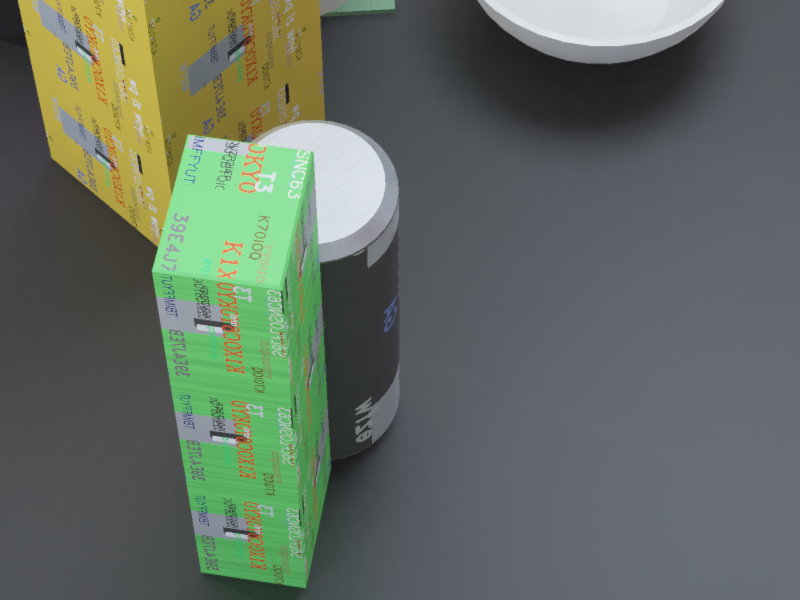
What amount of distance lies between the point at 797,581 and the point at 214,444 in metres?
0.21

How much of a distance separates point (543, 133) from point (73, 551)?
0.24 meters

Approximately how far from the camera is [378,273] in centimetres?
76.0

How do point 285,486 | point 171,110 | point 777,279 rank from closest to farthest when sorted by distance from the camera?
point 285,486, point 171,110, point 777,279

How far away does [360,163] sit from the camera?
752 mm

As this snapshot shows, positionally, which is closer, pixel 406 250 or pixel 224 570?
pixel 224 570

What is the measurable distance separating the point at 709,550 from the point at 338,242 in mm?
185

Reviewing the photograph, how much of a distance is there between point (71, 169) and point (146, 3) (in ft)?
0.52

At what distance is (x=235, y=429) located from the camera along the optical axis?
2.411 ft

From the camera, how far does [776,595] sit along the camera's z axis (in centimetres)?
82.2

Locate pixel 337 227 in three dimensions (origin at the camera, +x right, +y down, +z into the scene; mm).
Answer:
(-19, -22, 739)

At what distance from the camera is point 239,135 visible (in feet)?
2.83

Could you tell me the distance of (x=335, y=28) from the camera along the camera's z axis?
949mm

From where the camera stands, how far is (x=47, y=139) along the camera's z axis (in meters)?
0.92

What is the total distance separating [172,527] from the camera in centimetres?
83.5

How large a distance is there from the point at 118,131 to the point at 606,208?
7.24 inches

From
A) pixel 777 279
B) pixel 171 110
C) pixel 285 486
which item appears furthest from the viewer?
pixel 777 279

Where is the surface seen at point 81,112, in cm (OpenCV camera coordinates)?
(-11.2, -6.6, 86.2)

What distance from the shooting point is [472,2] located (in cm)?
95.5

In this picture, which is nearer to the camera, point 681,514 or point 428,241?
point 681,514

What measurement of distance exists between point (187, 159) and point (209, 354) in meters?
0.06

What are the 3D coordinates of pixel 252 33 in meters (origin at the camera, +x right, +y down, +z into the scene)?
(-0.050, -0.090, 0.825)
